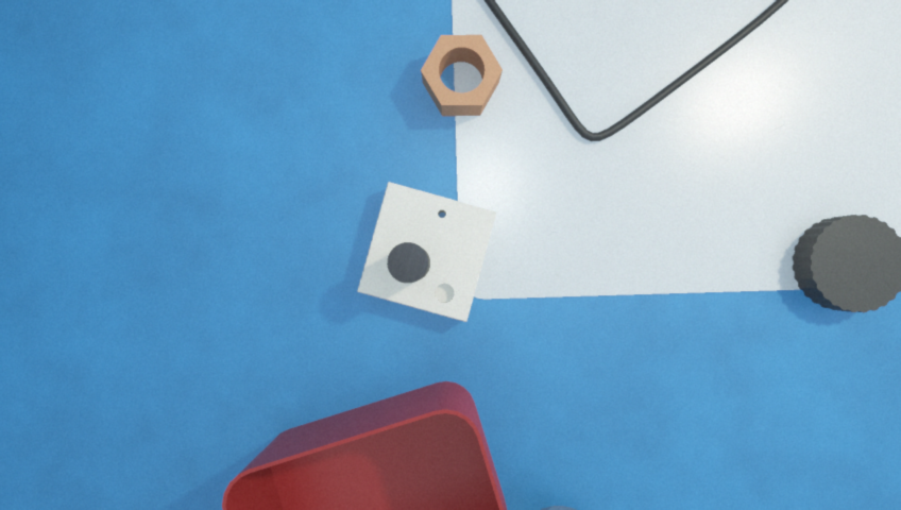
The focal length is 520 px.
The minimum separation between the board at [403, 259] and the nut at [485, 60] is 1.8 inches.
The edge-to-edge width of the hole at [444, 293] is 0.4 inches.
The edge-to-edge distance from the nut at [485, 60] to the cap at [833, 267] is 7.7 inches.
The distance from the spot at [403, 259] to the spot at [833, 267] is 9.2 inches.
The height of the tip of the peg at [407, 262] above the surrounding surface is 1.2 inches.
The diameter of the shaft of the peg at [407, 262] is 0.8 inches.
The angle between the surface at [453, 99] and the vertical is 88 degrees.
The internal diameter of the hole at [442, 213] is 0.2 inches.
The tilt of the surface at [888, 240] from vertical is 90 degrees.
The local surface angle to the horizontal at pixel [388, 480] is 0 degrees.
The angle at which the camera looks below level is 89 degrees.
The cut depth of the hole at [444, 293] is 0.2 inches.
